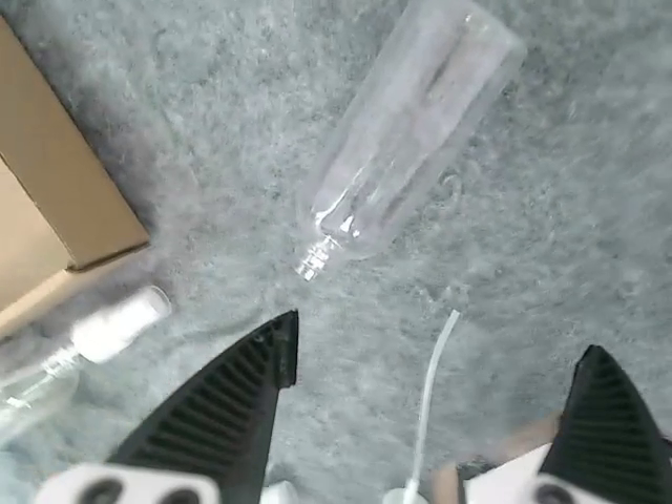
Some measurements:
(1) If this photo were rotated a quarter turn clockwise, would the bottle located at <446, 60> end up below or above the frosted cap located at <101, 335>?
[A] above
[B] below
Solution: B
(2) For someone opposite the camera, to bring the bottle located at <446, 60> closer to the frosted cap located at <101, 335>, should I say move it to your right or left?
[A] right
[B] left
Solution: A
